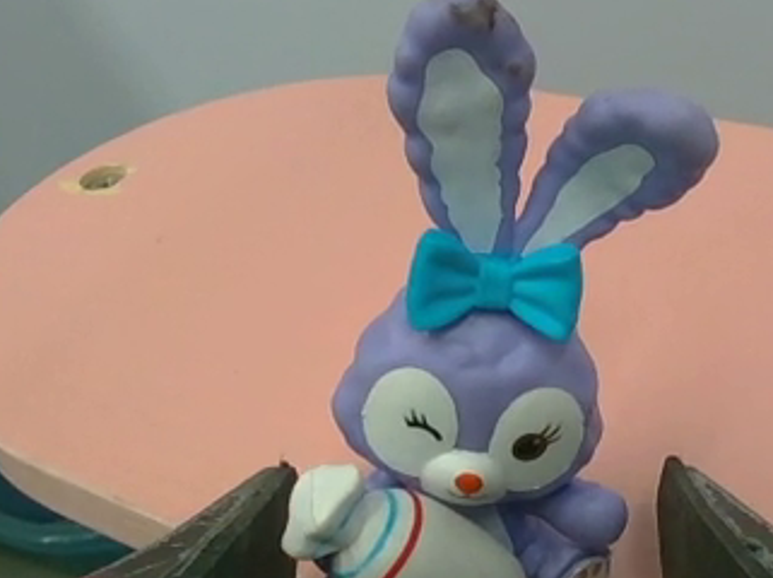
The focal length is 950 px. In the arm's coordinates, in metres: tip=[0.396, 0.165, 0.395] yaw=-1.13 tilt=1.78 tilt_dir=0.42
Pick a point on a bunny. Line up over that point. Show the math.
Bunny: at (468, 391)
Going straight down, the gripper lands at: (479, 485)
Gap right in the image ≈ 0.001 m
Gap up in the image ≈ -0.013 m (as if seen from straight overhead; perspective puts the point's pixel above the landing spot)
Image right, in the arm's axes = (cos(yaw), sin(yaw)) = (cos(-1.13), sin(-1.13)) = (0.427, -0.904)
Image up, in the arm's axes = (-sin(yaw), cos(yaw)) = (0.904, 0.427)
Move = gap right · image right + gap up · image up = 0.001 · (0.427, -0.904) + (-0.013) · (0.904, 0.427) = (-0.011, -0.006) m
Goal = tip + move = (0.396, 0.165) + (-0.011, -0.006) = (0.385, 0.159) m
Distance to move = √((-0.011)² + (-0.006)²) = 0.013 m
Lined up already (within 0.02 m)? 0.013 < 0.02, so yes
